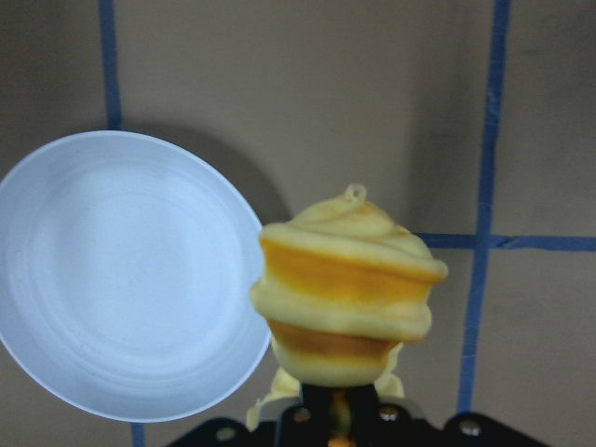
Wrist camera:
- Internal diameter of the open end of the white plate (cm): 19.0
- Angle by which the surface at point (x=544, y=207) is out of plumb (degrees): 90
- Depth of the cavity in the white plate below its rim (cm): 2.4
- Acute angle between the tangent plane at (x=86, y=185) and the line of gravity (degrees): 76
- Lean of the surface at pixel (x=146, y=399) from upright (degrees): 40
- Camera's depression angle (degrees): 76
